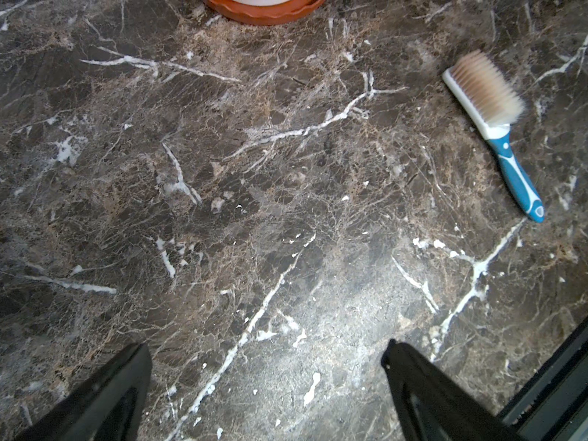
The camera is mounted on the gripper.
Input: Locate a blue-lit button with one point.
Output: I can't spot any blue-lit button.
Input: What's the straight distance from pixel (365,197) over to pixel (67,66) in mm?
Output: 345 millimeters
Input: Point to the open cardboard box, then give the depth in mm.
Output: I don't see the open cardboard box anywhere in the frame.
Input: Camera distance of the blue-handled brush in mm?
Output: 289 millimeters
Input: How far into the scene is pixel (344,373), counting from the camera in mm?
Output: 256 millimeters
